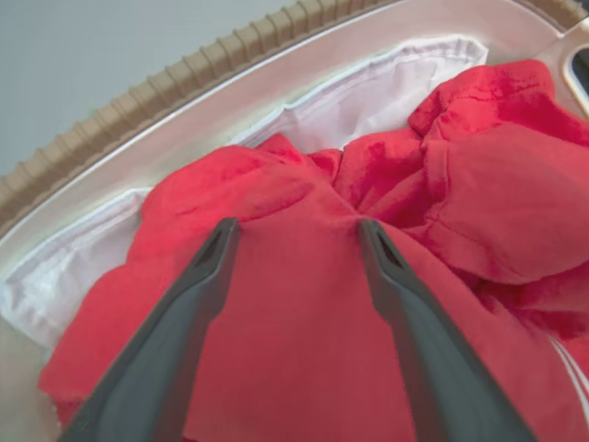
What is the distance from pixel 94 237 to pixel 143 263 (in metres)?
0.024

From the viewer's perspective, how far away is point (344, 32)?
125 millimetres

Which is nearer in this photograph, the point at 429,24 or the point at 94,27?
the point at 429,24

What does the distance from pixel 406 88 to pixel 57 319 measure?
20.2 centimetres

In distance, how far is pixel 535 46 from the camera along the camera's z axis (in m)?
0.138

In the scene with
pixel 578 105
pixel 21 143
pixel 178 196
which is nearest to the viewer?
pixel 178 196

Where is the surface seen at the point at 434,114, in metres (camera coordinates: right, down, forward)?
(0.074, -0.056, 0.155)

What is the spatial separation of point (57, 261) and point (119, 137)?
5.2 cm

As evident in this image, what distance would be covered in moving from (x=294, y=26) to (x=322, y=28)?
0.015m

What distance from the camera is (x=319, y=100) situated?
153mm

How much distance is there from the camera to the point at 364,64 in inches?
5.97

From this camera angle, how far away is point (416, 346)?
0.066m

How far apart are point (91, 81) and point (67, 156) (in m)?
0.200

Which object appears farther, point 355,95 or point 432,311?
point 355,95

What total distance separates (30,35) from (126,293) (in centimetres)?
27.7

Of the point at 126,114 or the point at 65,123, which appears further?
the point at 65,123

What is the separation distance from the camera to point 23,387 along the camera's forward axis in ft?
0.333

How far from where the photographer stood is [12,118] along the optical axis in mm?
224

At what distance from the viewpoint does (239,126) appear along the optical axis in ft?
0.439

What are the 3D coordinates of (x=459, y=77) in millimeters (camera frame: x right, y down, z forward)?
(86, -74, 151)

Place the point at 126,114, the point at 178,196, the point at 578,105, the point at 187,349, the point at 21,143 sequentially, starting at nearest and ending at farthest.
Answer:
the point at 187,349 → the point at 126,114 → the point at 178,196 → the point at 578,105 → the point at 21,143

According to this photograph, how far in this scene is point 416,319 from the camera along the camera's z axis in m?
0.070

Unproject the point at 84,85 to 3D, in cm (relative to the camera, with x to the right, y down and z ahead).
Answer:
(-17.3, -11.3, 23.6)
